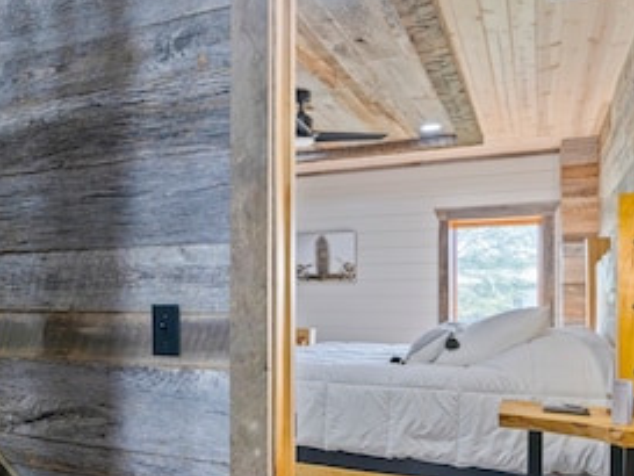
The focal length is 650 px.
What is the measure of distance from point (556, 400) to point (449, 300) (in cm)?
392

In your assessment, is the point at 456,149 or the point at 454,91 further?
the point at 456,149

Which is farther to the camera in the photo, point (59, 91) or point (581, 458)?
point (581, 458)

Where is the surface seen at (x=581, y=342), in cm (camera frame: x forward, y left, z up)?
(358, -130, -55)

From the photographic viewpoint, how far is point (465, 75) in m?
4.75

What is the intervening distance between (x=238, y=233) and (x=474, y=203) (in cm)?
610

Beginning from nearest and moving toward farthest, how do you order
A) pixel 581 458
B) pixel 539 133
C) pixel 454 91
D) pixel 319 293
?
pixel 581 458, pixel 454 91, pixel 539 133, pixel 319 293

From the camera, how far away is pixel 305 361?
397cm

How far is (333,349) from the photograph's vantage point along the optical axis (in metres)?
4.95

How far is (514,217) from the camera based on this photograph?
7.25m

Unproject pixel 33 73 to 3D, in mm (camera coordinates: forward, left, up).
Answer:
(1751, 798, 460)

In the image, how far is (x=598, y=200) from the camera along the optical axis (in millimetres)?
6482

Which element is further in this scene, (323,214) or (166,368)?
(323,214)

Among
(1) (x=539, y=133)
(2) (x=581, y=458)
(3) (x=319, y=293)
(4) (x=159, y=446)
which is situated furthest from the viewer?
(3) (x=319, y=293)

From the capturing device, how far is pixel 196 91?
158 cm

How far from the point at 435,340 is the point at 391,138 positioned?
303cm

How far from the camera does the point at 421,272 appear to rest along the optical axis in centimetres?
736

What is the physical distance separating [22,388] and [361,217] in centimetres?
612

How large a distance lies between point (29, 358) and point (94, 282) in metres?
0.32

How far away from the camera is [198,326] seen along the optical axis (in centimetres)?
153

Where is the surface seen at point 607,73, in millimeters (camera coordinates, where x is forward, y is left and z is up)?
(4903, -1856, 1065)

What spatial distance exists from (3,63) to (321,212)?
6.11 meters

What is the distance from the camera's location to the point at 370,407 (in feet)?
11.3
